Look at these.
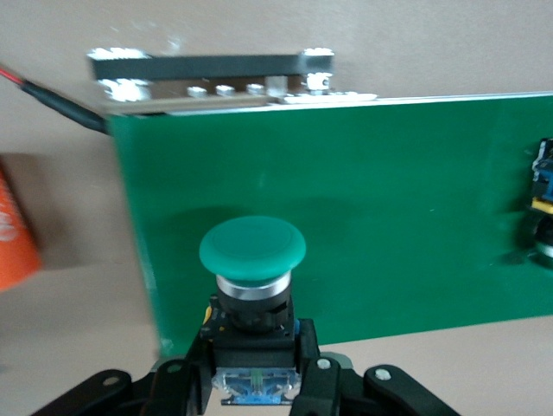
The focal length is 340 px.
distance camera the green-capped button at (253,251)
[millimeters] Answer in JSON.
{"result_mm": 125}

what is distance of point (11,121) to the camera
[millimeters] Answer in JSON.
{"result_mm": 212}

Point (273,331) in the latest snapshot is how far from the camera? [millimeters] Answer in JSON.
{"result_mm": 130}

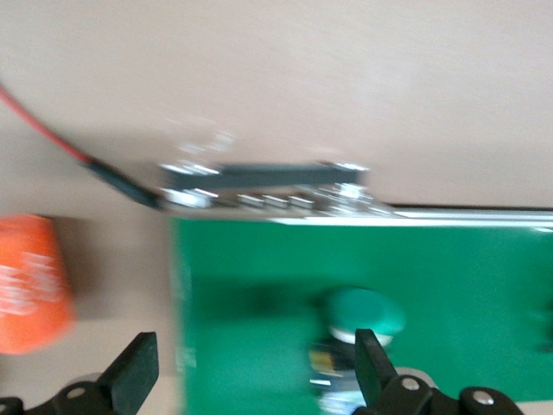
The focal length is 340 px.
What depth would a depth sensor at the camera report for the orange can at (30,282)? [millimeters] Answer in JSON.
{"result_mm": 215}

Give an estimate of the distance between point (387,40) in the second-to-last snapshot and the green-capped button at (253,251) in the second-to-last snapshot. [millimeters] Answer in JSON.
{"result_mm": 183}

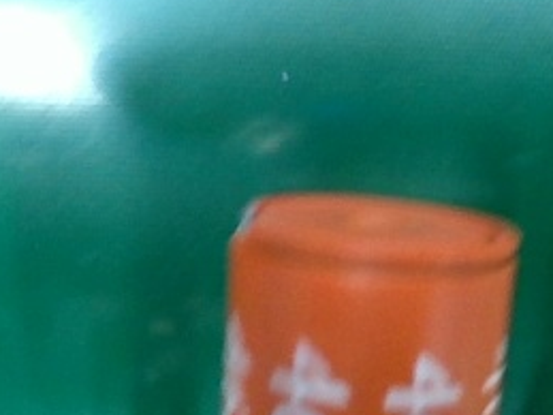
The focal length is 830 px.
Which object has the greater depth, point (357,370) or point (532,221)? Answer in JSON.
{"result": "point (532,221)"}

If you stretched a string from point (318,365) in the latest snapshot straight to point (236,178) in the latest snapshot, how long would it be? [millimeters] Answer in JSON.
{"result_mm": 46}

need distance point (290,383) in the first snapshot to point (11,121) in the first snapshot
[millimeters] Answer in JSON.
{"result_mm": 230}

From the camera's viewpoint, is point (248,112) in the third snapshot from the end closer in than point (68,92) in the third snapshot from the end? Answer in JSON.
{"result": true}

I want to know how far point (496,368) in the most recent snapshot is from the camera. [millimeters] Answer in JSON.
{"result_mm": 125}

